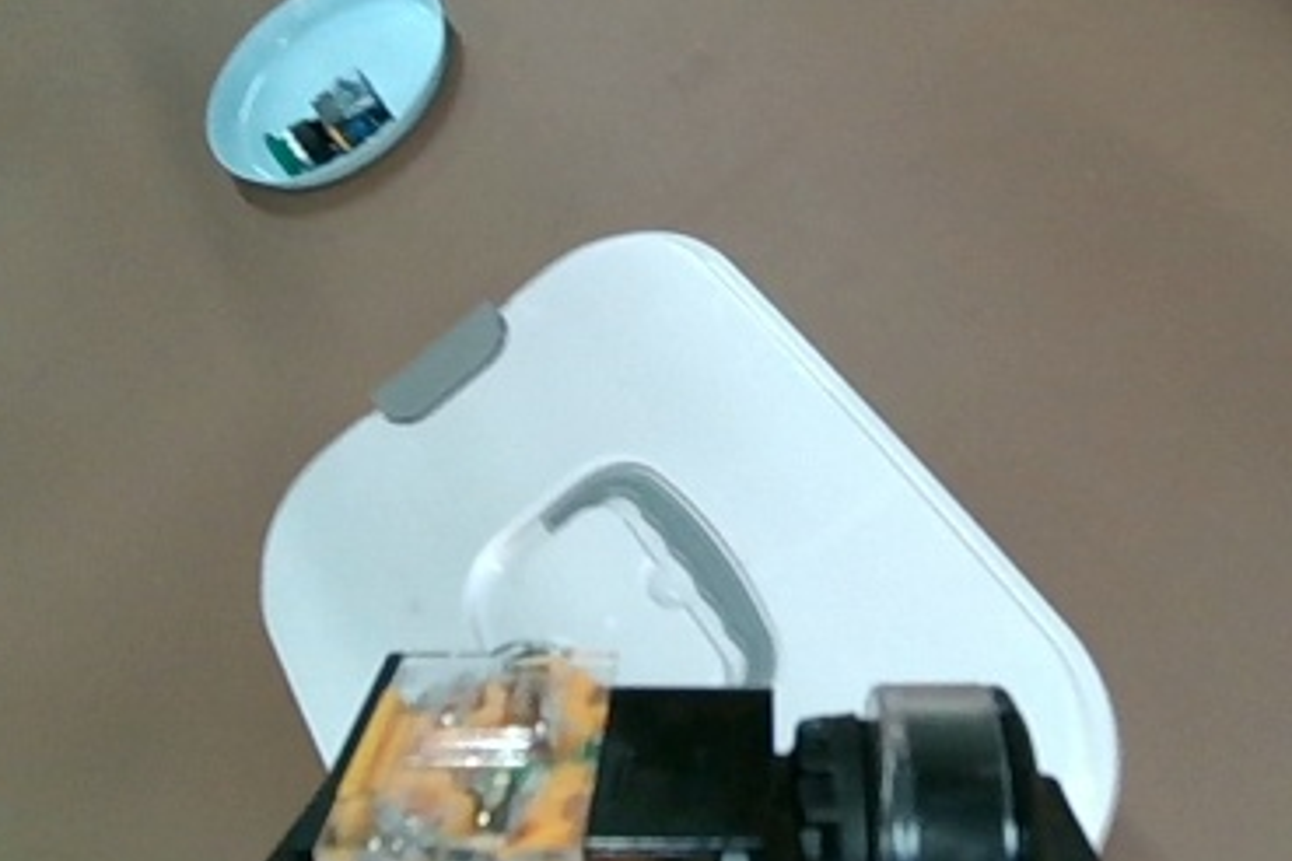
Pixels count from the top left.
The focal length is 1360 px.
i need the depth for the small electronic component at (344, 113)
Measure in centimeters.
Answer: Roughly 90.6 cm.
